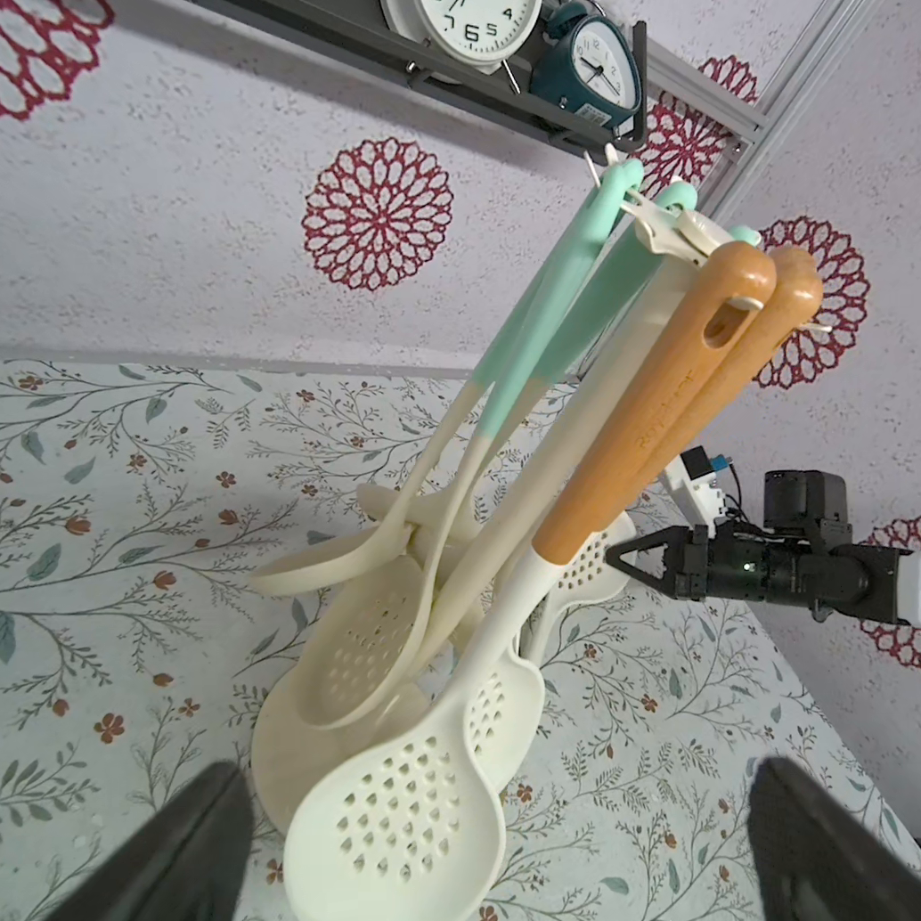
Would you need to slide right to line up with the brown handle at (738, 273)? Yes
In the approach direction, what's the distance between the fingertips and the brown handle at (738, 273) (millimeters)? 112
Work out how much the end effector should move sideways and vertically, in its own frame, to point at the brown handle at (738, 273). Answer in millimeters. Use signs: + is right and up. [64, 54]
